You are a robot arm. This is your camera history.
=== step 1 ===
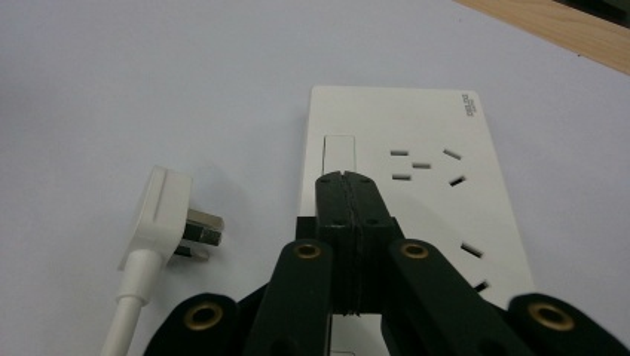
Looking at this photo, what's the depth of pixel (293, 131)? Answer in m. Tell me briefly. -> The picture puts pixel (293, 131) at a depth of 0.183 metres.
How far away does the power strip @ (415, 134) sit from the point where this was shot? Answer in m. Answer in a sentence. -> Measured from the camera, the power strip @ (415, 134) is 0.148 metres away.
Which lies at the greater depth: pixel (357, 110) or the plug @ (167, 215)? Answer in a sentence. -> Of the pair pixel (357, 110) and the plug @ (167, 215), the one farther out is pixel (357, 110).
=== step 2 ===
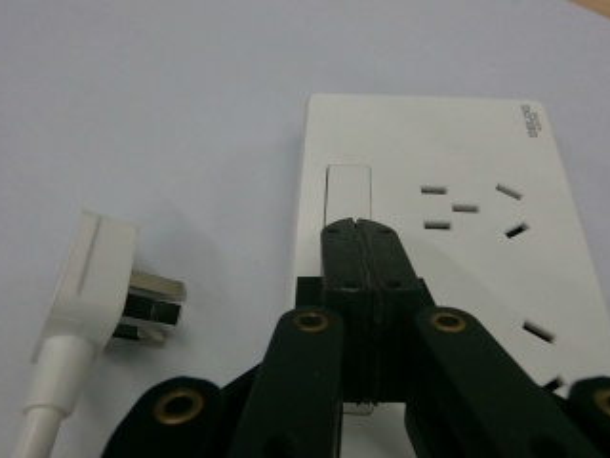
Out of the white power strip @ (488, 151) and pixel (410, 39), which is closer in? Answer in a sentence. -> Checking the white power strip @ (488, 151) against pixel (410, 39), the one with less depth is the white power strip @ (488, 151).
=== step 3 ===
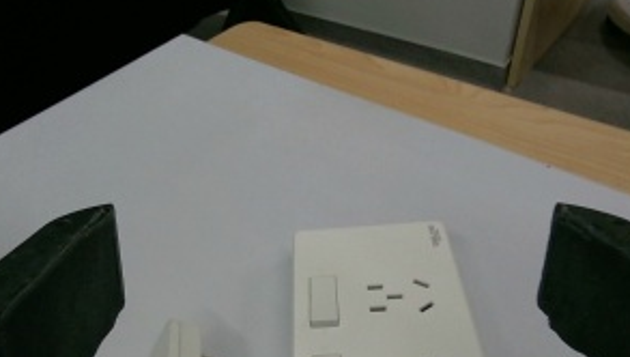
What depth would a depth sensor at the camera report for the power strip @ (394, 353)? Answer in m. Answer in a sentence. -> The range from the camera to the power strip @ (394, 353) is 0.211 metres.
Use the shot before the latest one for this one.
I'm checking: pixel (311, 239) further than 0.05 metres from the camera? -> Yes.
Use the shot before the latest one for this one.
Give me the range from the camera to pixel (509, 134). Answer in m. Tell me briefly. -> The camera is separated from pixel (509, 134) by 0.137 metres.
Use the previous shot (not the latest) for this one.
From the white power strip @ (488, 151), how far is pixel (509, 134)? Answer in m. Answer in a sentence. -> The distance from the white power strip @ (488, 151) to pixel (509, 134) is 0.011 metres.
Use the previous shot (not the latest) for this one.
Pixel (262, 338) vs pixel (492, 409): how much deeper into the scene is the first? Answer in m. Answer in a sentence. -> Along the optical axis, pixel (262, 338) is offset behind pixel (492, 409) by 0.082 metres.
